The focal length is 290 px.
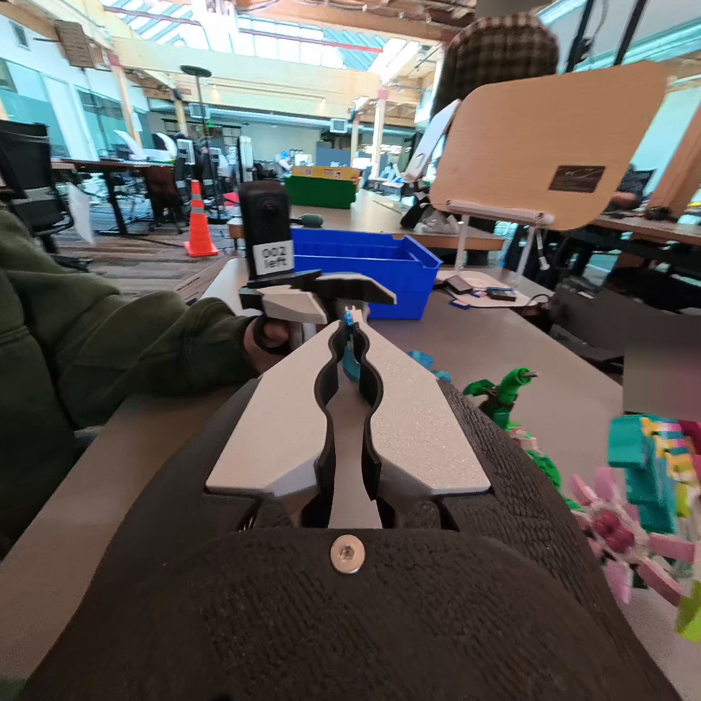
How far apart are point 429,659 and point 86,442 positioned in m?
0.420

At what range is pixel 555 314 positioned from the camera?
58.8cm

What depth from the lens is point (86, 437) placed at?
331 mm

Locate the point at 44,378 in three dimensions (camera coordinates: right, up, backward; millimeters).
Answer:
(-276, -25, -265)

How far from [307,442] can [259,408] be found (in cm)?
2.0

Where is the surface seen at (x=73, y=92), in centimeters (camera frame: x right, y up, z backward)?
(-454.7, 423.5, -482.2)

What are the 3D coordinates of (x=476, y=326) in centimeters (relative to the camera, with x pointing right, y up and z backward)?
(21.2, 4.0, -49.6)

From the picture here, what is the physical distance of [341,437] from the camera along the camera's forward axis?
0.273 meters

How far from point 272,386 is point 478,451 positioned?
6.1 cm

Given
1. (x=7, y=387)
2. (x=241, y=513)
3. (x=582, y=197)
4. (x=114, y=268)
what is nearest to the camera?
(x=241, y=513)

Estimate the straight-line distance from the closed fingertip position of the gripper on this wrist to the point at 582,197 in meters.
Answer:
0.556

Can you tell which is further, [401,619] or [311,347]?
[311,347]

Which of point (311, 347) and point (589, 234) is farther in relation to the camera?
point (589, 234)

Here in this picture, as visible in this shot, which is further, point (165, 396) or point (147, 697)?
point (165, 396)

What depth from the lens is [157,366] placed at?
0.928 ft

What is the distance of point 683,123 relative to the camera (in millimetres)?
2971

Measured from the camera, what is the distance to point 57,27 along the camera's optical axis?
374.7 centimetres

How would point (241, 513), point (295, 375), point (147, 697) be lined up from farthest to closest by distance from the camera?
point (295, 375) > point (241, 513) > point (147, 697)

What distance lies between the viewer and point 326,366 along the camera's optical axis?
0.102m

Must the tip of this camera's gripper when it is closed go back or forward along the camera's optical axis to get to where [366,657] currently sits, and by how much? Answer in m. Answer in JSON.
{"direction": "back", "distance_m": 0.113}

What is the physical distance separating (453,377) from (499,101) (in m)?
0.571

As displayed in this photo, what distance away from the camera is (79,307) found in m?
0.306

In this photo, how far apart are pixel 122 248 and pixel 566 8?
222.23 inches

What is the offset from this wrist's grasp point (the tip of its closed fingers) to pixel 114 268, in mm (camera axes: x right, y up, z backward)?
(-2135, 731, -2507)

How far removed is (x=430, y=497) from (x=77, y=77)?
7987mm

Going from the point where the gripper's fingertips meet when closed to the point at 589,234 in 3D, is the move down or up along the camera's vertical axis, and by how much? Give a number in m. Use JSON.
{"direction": "up", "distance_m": 0.691}

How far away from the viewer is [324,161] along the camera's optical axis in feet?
15.362
